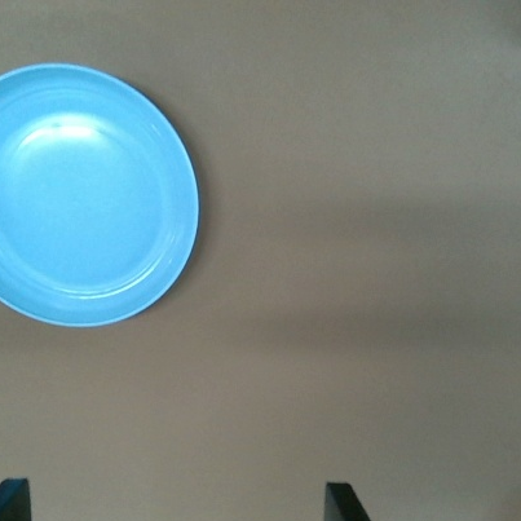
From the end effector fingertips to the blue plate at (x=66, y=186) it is 300 mm.
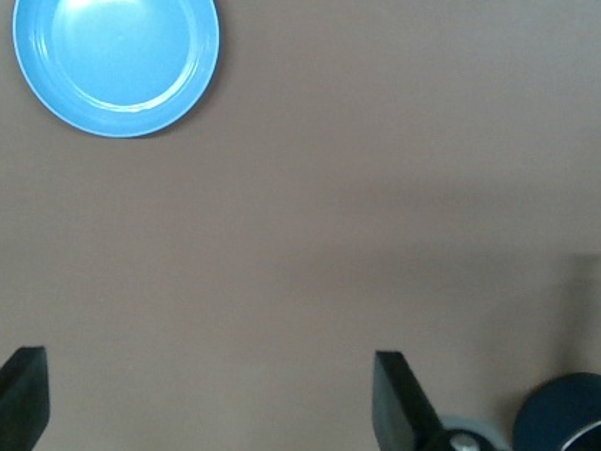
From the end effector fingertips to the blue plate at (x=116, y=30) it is 449 mm.
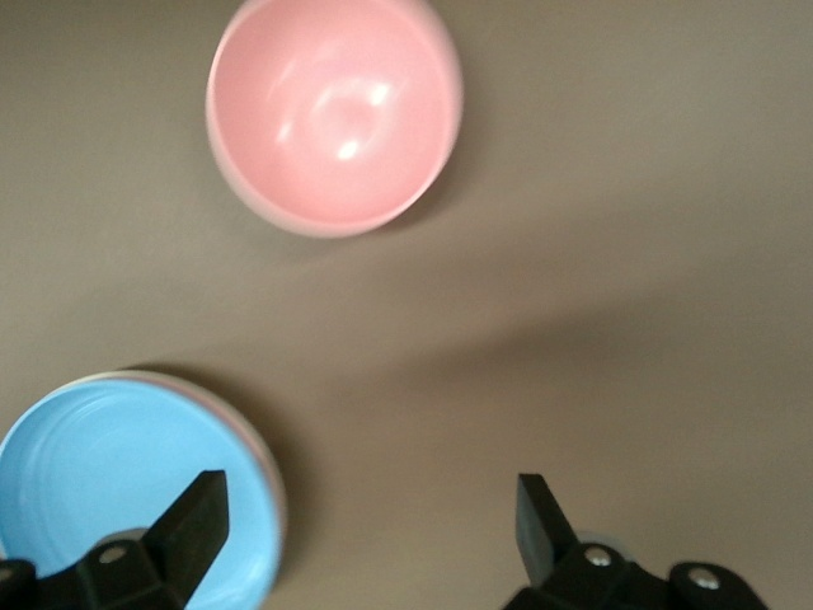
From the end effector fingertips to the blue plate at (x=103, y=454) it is 277 mm.
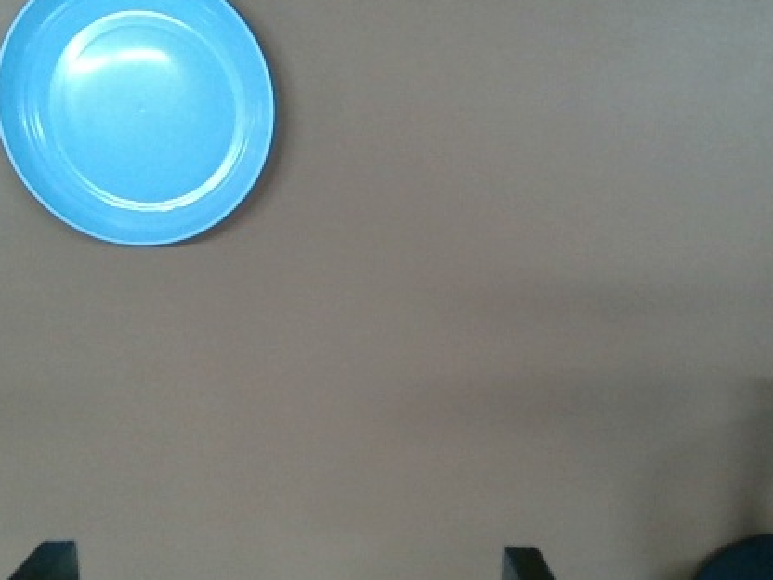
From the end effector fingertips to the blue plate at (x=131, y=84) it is 448 mm.
